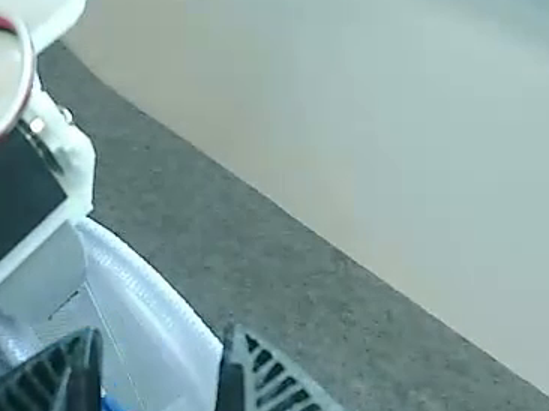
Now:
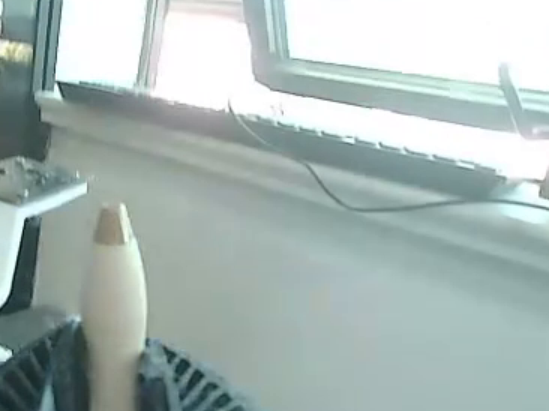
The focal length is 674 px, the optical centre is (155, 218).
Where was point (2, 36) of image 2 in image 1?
out of view
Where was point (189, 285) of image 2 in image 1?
[205, 12]
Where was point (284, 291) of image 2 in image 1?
[315, 27]
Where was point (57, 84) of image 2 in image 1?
out of view
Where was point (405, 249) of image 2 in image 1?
out of view
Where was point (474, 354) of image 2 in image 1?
[522, 116]
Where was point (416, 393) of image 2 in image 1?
[442, 153]
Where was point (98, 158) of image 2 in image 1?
out of view
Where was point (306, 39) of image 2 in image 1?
out of view
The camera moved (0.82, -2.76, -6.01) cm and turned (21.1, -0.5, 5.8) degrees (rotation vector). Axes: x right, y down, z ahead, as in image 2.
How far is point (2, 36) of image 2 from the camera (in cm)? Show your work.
In image 1: out of view, so can't triangulate
Depth by eye ≈ 81.2 cm
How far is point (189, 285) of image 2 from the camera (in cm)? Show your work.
In image 1: (205, 12)
Lens distortion: small
With the camera's turn undone = (205, 12) rotated by (-21.1, 0.5, -5.8) degrees = (201, 262)
Shift in y = 262 − 285 = -23 px
Pixels from centre = 262 − 218 = 44 px
Depth = (focal length × move down − pixels from centre × move ahead) / shift = (674 × (-2.76) − 44 × (-6.01)) / (-23) = (-1860.24 − (-264.44)) / (-23) = -1595.8 / (-23) = 69.4 cm
